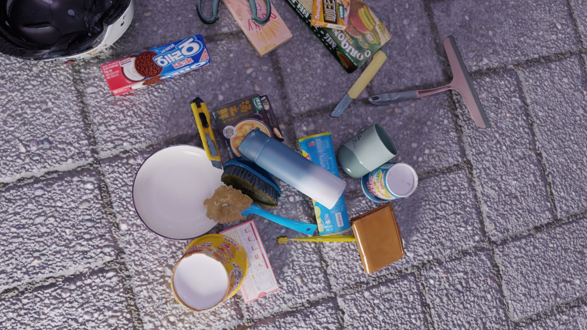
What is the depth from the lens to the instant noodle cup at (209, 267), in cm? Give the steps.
Edges: (172, 272), (247, 272)
True size across the view ≈ 14.3 cm
Apparent size = 247 − 172 = 75 px
Focal length ≈ 420 px
Distance = focal length × true size / apparent size = 420 × 14.3 / 75 = 80.1 cm
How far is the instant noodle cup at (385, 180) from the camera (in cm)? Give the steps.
Edges: (362, 189), (417, 175)
True size across the view ≈ 12.3 cm
Apparent size = √((417 − 362)² + (189 − 175)²) = 57 px
Distance = focal length × true size / apparent size = 420 × 12.3 / 57 = 90.6 cm
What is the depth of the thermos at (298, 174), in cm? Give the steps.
Edges: (243, 139), (339, 197)
True size across the view ≈ 22.2 cm
Apparent size = √((339 − 243)² + (197 − 139)²) = 112 px
Distance = focal length × true size / apparent size = 420 × 22.2 / 112 = 83.2 cm
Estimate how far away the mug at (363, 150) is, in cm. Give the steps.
Edges: (341, 167), (390, 136)
True size across the view ≈ 12.4 cm
Apparent size = √((390 − 341)² + (167 − 136)²) = 58 px
Distance = focal length × true size / apparent size = 420 × 12.4 / 58 = 89.8 cm
